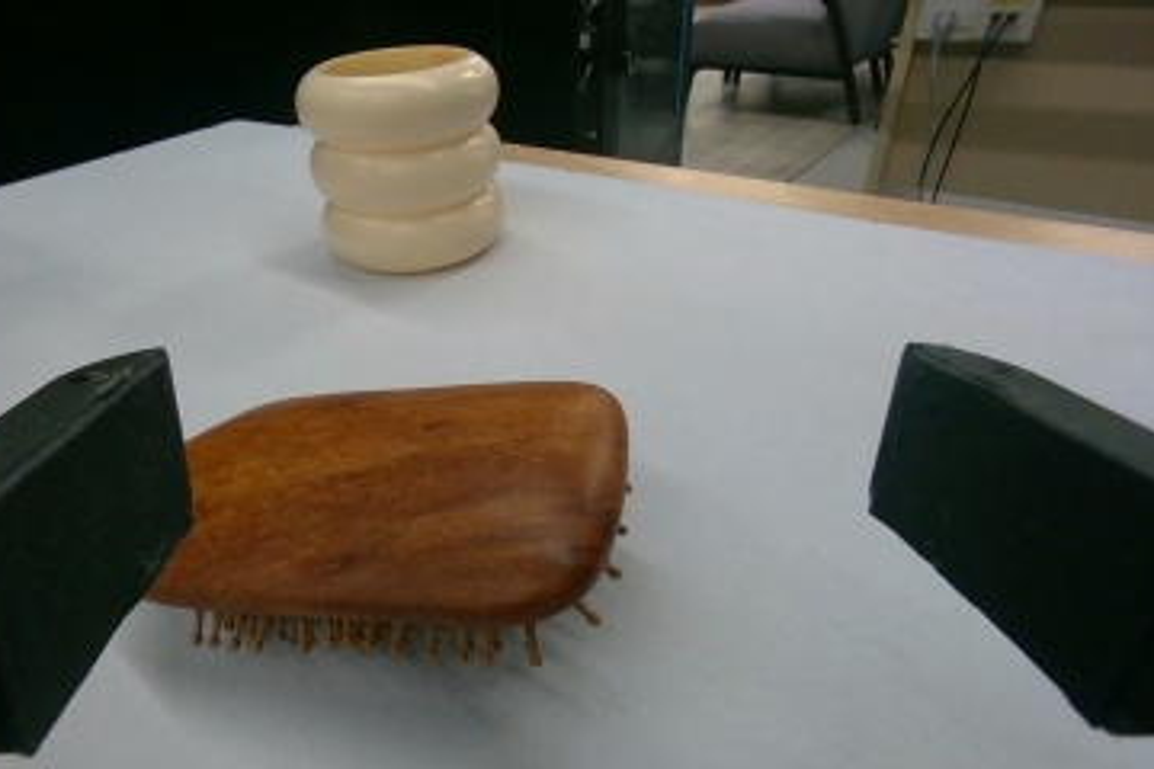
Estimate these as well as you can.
Edge to edge, the cream ribbed holder spans 10 cm.
The cream ribbed holder appears at a camera distance of 32 cm.
Looking through the camera, the wooden brush is about 16 cm away.
